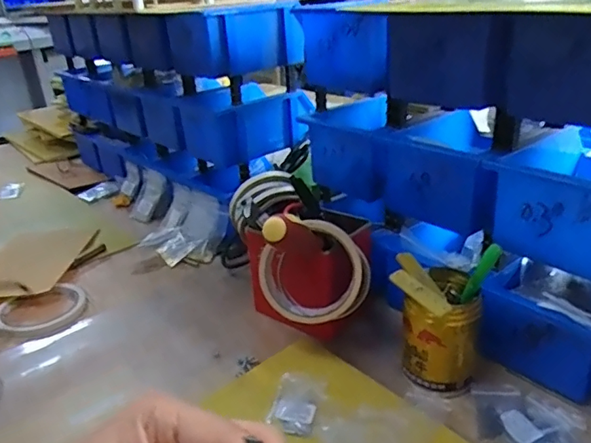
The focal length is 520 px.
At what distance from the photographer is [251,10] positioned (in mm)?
613

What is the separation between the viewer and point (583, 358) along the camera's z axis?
410 millimetres

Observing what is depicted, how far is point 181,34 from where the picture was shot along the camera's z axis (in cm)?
65.6

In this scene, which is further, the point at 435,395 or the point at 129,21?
the point at 129,21

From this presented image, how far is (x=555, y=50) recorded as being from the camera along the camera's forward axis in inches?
13.77

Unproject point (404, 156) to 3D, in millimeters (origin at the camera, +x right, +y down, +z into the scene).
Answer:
(97, -58, 464)

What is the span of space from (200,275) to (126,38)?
1.266 ft

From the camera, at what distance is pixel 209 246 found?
2.237 feet

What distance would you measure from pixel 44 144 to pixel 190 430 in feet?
3.96

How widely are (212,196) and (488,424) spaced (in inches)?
17.55

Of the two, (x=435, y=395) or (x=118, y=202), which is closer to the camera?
(x=435, y=395)

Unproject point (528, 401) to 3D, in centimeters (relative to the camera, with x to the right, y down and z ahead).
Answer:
(18.8, 14.5, 42.0)

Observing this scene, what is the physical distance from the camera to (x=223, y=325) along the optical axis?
53.7cm

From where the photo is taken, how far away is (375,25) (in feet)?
1.54

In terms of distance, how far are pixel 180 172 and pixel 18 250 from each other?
0.809 feet

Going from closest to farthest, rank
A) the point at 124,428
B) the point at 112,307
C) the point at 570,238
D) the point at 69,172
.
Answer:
the point at 124,428 → the point at 570,238 → the point at 112,307 → the point at 69,172

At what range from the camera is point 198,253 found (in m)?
0.68

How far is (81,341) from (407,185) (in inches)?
14.76

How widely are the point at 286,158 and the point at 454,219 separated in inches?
11.22

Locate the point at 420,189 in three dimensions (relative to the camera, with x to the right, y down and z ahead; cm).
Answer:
(11.7, -3.0, 48.8)

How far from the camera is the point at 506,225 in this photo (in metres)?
0.42

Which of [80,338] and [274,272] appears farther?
[80,338]

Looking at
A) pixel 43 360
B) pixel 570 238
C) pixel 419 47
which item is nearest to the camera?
pixel 570 238
